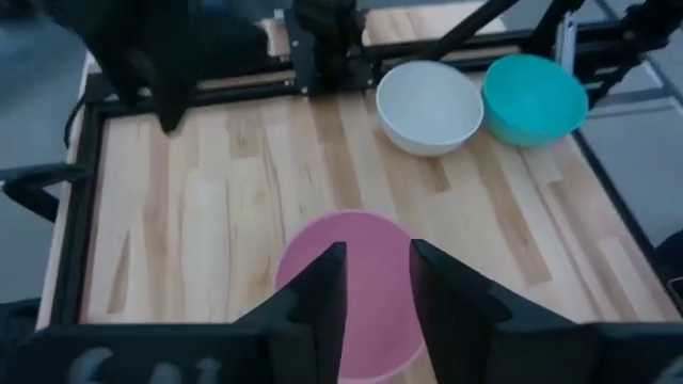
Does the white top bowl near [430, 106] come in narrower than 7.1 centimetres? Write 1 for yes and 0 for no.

0

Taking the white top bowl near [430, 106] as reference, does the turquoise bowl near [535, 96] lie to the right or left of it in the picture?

right

